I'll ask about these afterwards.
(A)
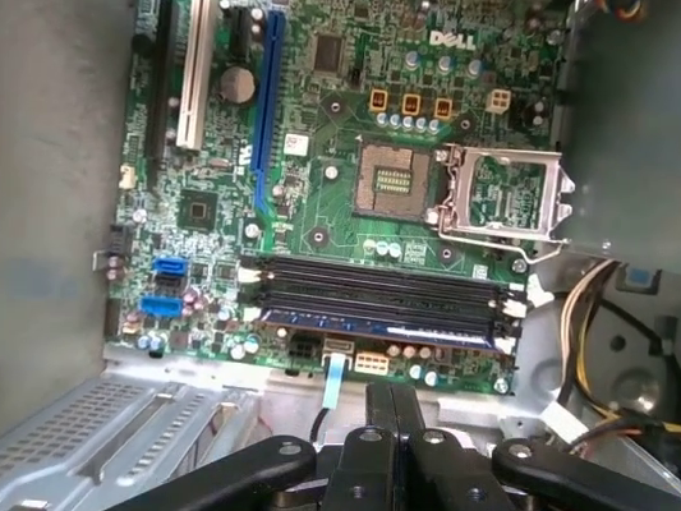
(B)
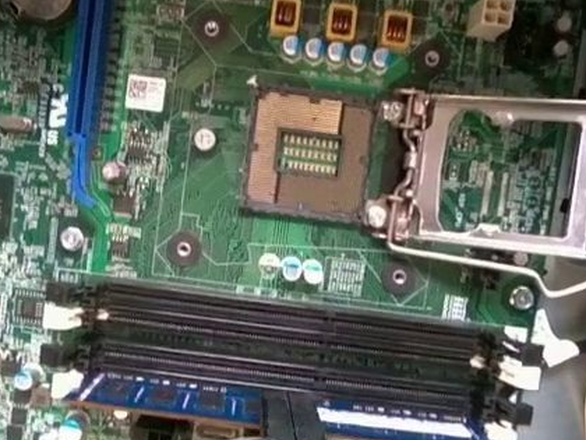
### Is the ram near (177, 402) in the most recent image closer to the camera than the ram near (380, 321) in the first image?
Yes

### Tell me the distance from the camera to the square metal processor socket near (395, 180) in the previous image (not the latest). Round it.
0.29 m

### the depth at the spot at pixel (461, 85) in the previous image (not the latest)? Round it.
0.28 m

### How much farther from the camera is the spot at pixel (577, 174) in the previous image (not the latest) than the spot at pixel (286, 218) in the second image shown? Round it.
0.07 m

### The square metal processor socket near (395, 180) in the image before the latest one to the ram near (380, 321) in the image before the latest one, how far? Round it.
0.08 m

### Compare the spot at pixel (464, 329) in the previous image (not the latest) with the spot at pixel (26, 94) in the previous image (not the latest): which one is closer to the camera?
The spot at pixel (26, 94) in the previous image (not the latest)

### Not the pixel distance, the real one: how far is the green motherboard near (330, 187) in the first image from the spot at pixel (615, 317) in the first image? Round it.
0.19 m

